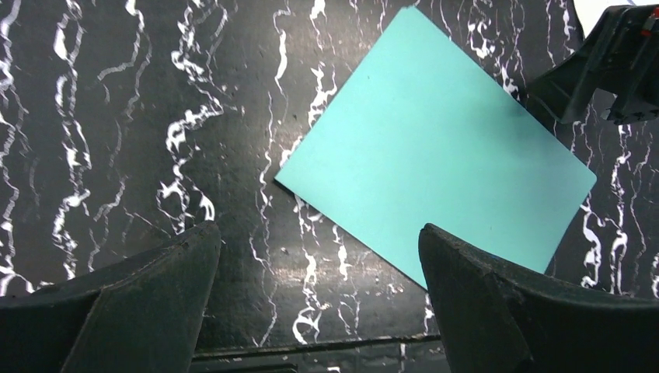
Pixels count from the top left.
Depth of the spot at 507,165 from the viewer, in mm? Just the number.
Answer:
378
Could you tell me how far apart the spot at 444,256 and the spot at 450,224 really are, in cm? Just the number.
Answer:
26.4
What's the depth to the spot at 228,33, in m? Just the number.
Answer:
0.325
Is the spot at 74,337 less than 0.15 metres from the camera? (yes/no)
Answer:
yes
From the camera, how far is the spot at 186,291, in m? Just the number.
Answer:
0.113
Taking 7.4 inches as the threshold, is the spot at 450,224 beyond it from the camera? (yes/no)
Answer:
yes
